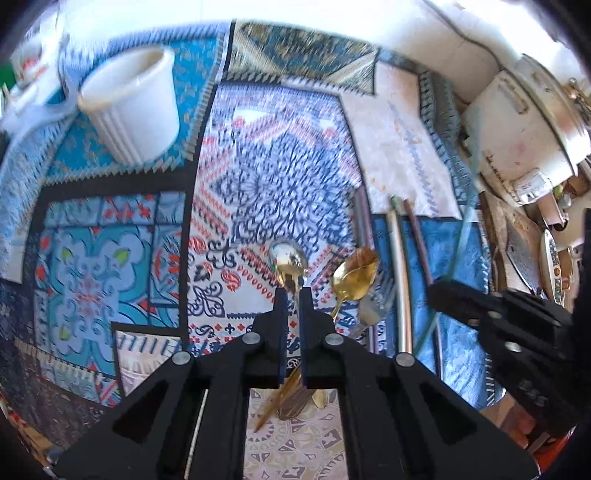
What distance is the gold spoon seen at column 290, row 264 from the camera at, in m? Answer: Depth: 0.179 m.
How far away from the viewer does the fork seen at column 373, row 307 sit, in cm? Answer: Its depth is about 18.7 cm.
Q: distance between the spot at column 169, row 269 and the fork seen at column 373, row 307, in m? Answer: My estimate is 0.175 m.
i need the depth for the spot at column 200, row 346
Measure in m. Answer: The spot at column 200, row 346 sits about 0.146 m away.
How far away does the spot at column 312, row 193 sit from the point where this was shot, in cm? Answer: I'd say 21.1 cm.
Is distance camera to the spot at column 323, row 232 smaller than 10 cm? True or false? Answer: false
